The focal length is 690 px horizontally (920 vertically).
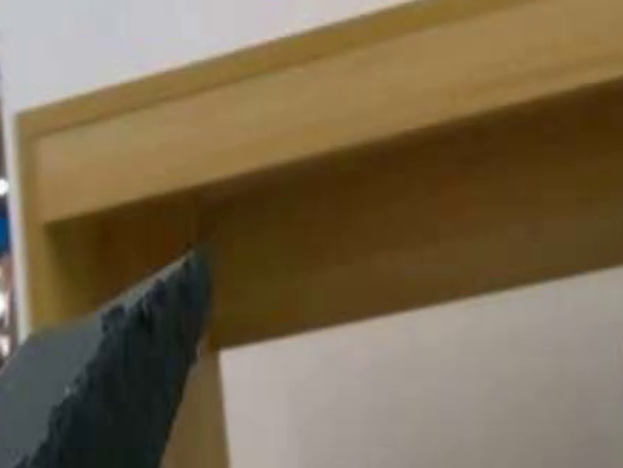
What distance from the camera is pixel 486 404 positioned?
4.165ft

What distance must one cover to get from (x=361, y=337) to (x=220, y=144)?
635 mm

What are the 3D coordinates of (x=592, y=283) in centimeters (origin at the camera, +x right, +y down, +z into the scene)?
(52.3, 6.8, 121.9)

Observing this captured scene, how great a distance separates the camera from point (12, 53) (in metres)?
1.567

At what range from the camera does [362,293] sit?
100.6 cm

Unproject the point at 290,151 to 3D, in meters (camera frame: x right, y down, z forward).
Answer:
(-0.019, -0.063, 0.739)

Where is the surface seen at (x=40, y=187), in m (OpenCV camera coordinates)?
(-0.290, -0.036, 0.823)

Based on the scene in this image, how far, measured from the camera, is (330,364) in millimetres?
1378

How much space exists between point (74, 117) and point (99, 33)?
0.762m

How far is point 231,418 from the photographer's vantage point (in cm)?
143.0

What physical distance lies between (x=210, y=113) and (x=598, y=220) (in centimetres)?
51.4

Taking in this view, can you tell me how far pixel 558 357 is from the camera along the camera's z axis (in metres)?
1.235

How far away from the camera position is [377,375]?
1.345 metres

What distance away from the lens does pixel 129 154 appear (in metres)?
0.814

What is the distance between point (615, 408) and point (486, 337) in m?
0.260

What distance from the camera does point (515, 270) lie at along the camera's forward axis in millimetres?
925
